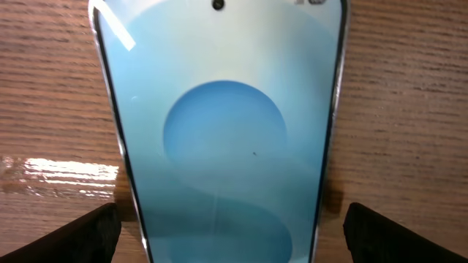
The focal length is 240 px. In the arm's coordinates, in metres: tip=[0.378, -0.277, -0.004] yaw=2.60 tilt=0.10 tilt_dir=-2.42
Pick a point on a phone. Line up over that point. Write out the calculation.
Phone: at (223, 66)
Going straight down, the gripper lands at: (231, 213)
Offset right in the picture ≈ -0.003 m
Offset up in the picture ≈ 0.058 m
Picture right, in the arm's axes = (cos(yaw), sin(yaw)) = (cos(2.60), sin(2.60)) = (-0.857, 0.516)
Picture up, in the arm's axes = (-sin(yaw), cos(yaw)) = (-0.516, -0.857)
Move = offset right · picture right + offset up · picture up = -0.003 · (-0.857, 0.516) + 0.058 · (-0.516, -0.857) = (-0.027, -0.051) m
New position = tip + move = (0.378, -0.277) + (-0.027, -0.051) = (0.351, -0.328) m
Distance to move = √((-0.027)² + (-0.051)²) = 0.058 m
Lined up before the move (within 0.02 m)? 0.058 ≥ 0.02, so no
